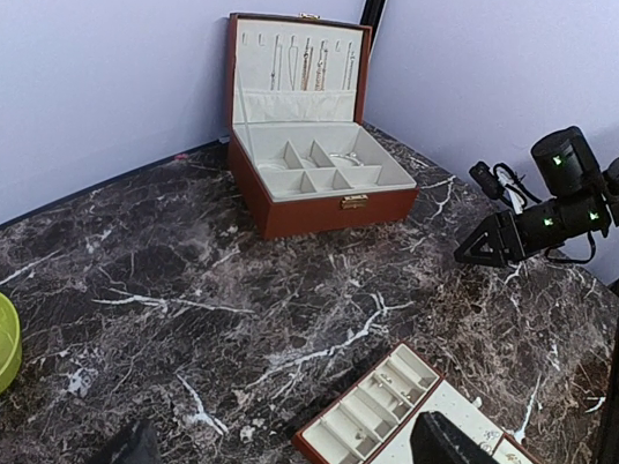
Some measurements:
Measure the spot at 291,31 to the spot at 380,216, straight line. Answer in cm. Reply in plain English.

Going straight from the spot at 291,31 to the spot at 380,216 covers 30.2 centimeters.

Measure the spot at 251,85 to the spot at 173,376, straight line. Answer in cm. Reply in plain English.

Going straight from the spot at 251,85 to the spot at 173,376 covers 41.5 centimeters.

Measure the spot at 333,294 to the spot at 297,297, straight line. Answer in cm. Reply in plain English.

Going straight from the spot at 333,294 to the spot at 297,297 covers 4.3 centimeters.

